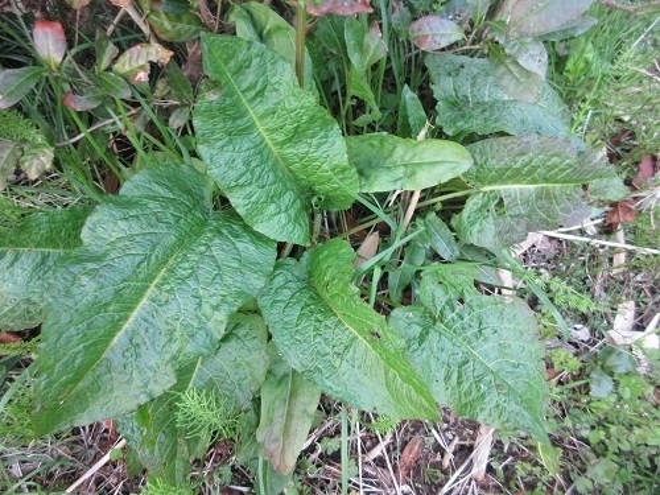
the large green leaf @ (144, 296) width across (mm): 129
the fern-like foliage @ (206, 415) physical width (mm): 54
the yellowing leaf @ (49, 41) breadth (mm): 26
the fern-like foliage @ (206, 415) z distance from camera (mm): 733
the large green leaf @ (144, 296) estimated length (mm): 228
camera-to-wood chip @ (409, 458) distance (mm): 874
